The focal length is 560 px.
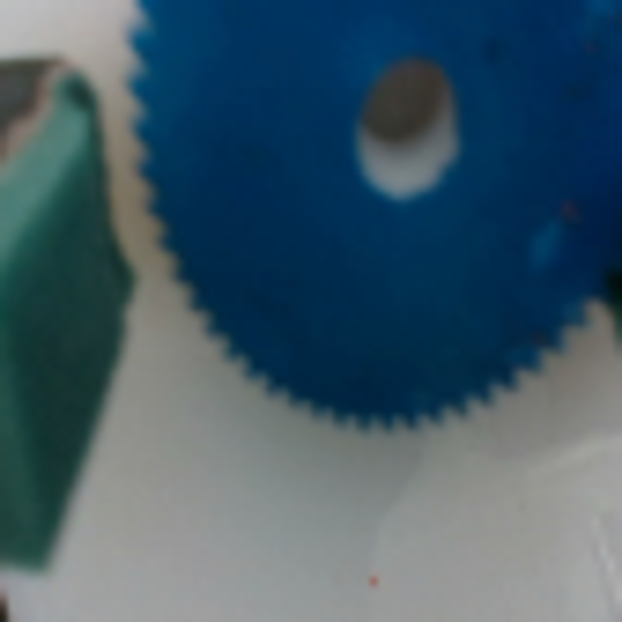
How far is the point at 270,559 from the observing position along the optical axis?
1.192ft

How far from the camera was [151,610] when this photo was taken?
0.388m

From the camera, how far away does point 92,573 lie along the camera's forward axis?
377 millimetres

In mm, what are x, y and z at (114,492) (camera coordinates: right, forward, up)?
(-132, 347, -120)

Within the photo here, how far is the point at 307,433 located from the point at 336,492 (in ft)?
0.155

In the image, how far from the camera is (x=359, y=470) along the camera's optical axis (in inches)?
13.52

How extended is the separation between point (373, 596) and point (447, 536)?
73mm

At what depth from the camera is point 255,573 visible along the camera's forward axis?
14.57 inches

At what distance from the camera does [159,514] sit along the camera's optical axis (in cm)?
35.3

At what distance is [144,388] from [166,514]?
3.79 inches

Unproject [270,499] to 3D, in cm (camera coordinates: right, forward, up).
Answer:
(-2.8, 34.8, -12.1)

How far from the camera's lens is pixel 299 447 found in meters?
0.338

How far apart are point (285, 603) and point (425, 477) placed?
0.480ft

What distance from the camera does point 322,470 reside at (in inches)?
13.50
